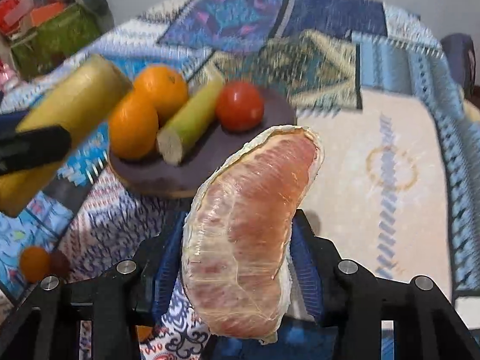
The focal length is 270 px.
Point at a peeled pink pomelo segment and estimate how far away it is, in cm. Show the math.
Location: (238, 223)
Edges: (189, 214), (289, 237)
Span in the image = √((289 - 189)² + (237 - 214)²) = 103 px
True span ≈ 4.0 cm
Distance from the camera = focal length × true span / span in the image = 270 × 4.0 / 103 = 10.5 cm
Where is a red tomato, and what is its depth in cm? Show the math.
Location: (240, 101)
Edges: (239, 81), (239, 131)
Span in the image = 131 - 81 = 50 px
True span ≈ 5.0 cm
Distance from the camera = focal length × true span / span in the image = 270 × 5.0 / 50 = 27.0 cm
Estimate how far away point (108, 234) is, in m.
0.207
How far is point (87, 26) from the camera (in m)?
1.305
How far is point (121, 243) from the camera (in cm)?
20.1
